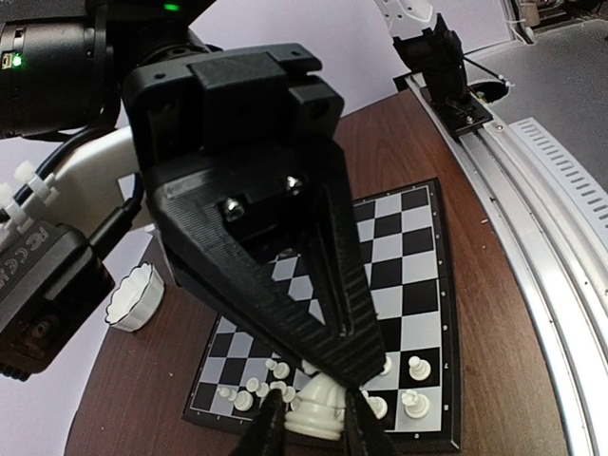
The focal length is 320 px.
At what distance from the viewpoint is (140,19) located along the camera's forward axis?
0.12 m

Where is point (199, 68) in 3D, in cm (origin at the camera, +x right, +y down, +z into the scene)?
(-3.1, -4.6, 7.5)

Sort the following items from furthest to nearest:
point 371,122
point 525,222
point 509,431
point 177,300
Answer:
point 371,122 → point 177,300 → point 525,222 → point 509,431

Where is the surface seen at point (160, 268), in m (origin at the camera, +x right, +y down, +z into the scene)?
(-0.318, 0.065, 0.612)

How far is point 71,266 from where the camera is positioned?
75 mm

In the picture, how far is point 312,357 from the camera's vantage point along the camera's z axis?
86mm

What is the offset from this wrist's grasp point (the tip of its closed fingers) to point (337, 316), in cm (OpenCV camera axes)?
(0.7, -2.8, 0.5)

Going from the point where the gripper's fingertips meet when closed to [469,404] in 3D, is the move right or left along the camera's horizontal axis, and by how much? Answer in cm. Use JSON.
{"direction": "right", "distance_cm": 11.1}

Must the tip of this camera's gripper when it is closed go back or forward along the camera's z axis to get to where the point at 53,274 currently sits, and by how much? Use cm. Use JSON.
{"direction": "back", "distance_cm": 2.3}

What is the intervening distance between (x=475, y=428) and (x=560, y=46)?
0.68 m

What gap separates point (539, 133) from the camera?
1.040 ft

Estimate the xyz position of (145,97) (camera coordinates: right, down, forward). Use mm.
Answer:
(-44, -36, 70)

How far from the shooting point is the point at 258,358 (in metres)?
0.30

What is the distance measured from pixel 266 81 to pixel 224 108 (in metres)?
0.01

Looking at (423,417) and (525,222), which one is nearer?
(423,417)

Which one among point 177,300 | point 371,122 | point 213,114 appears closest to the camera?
point 213,114

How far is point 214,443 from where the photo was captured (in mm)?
268

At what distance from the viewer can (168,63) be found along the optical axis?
0.244 ft

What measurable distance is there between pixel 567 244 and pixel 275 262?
12.52 inches

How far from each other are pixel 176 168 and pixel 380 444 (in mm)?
90

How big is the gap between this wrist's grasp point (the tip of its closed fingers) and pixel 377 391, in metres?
0.15

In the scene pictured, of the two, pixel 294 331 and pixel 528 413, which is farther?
pixel 528 413

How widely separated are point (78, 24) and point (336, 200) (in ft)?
0.46

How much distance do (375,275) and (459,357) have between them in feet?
0.38

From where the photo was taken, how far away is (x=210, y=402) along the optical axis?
288 millimetres

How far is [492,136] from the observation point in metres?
0.36

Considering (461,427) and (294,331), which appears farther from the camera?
(461,427)
